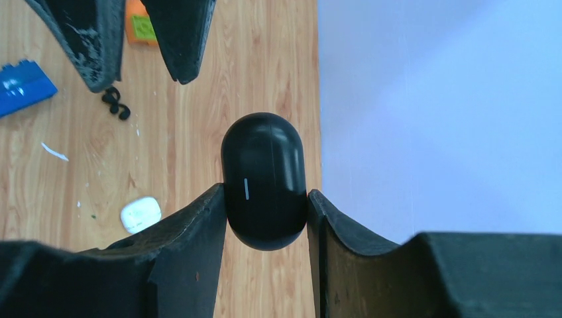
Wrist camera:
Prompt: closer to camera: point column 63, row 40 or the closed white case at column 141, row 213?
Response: Point column 63, row 40 is the nearer one.

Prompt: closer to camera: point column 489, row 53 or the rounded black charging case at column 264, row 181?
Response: The rounded black charging case at column 264, row 181 is the nearer one.

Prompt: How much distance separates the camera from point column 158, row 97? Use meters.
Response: 0.456 meters from the camera.

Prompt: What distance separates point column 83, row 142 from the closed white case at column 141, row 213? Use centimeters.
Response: It's about 12.3 centimeters.

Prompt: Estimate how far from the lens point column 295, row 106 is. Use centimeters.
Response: Depth: 72.0 centimeters.

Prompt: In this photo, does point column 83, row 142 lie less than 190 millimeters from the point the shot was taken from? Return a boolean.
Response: False

